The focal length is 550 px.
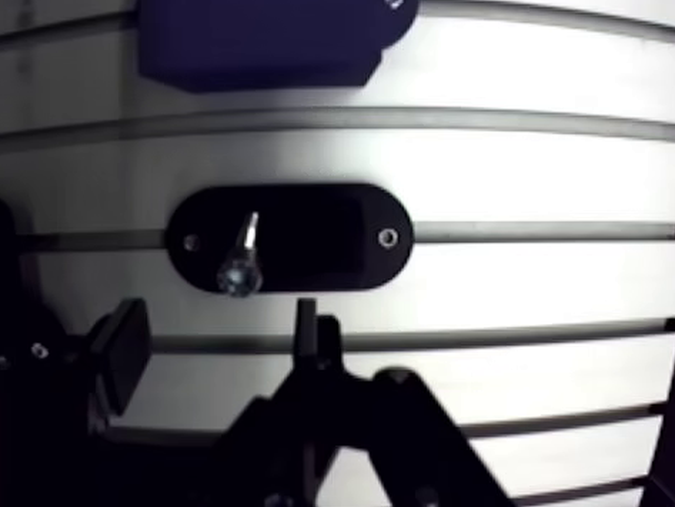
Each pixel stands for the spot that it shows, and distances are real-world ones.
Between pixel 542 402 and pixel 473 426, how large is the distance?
0.04 m

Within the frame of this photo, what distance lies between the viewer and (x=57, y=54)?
21.5 cm

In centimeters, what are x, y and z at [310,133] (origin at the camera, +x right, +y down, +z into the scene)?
(-1.1, -5.1, 22.8)

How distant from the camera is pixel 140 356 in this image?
0.543ft

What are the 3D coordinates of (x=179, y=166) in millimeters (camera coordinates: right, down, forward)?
(-69, -38, 229)

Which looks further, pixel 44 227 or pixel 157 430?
pixel 157 430

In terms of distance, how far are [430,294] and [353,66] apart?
118 mm

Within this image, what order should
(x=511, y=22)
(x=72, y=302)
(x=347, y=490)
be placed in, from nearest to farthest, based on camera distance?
1. (x=511, y=22)
2. (x=72, y=302)
3. (x=347, y=490)

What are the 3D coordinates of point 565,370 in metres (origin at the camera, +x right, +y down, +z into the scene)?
(0.115, 0.058, 0.253)

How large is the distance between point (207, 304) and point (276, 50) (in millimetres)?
128

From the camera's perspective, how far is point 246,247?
0.632ft

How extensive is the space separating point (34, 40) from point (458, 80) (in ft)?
0.65

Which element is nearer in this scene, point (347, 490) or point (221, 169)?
point (221, 169)

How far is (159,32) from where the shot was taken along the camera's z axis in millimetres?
151

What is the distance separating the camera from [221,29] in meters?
0.15

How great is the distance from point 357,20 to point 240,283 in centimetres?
9.5

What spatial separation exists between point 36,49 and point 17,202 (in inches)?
2.90

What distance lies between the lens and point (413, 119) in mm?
234

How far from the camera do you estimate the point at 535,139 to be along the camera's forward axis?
9.07 inches

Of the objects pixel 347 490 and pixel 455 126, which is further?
pixel 347 490

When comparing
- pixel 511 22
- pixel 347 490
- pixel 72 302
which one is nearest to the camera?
pixel 511 22

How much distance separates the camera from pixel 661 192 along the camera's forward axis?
0.24 m

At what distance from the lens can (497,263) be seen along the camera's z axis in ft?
0.79
